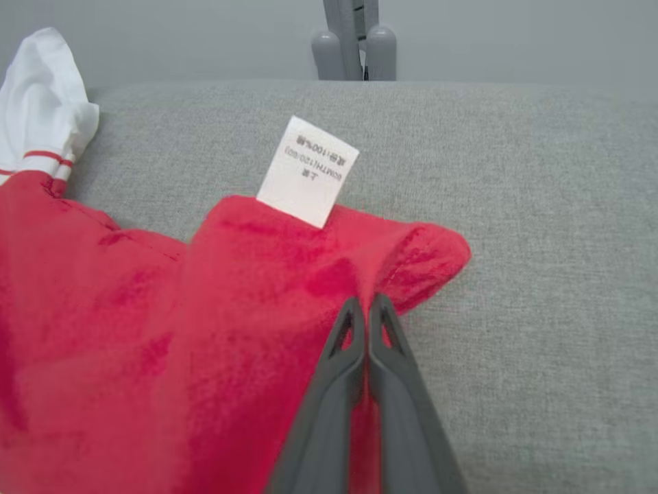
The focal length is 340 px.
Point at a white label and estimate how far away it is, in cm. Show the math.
Position in the image: (314, 158)
Edges: (287, 213), (326, 132)
Apparent span = sqrt((326 - 287)**2 + (213 - 132)**2) = 90 px
Actual span ~ 3.3 cm
Depth = focal length * actual span / apparent span = 340 * 3.3 / 90 = 12.5 cm
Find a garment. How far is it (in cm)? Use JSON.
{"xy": [123, 342], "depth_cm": 12.3}
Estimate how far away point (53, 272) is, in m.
0.136
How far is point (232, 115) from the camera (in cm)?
21.8
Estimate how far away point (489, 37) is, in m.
0.428
